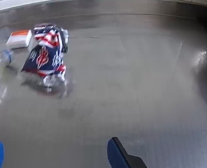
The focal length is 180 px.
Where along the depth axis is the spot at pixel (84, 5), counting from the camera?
42.7 centimeters
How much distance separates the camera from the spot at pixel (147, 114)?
24.5 centimeters
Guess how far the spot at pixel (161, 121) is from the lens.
23.9 centimeters
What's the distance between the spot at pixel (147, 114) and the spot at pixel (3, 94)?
23.3 centimeters
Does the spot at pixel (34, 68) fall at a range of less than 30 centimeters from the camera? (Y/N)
Y
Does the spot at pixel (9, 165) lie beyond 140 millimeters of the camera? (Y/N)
Y
